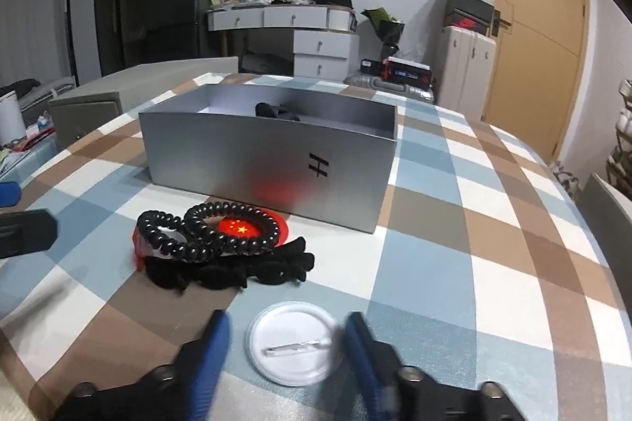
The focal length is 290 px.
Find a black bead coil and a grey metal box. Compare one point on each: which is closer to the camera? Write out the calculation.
Black bead coil: pixel (205, 234), depth ≈ 13.5 cm
Grey metal box: pixel (323, 167), depth ≈ 16.0 cm
Compare the depths: 13.5 < 16.0
Answer: black bead coil
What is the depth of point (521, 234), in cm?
18.7
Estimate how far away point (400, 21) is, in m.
1.289
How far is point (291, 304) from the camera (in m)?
0.137
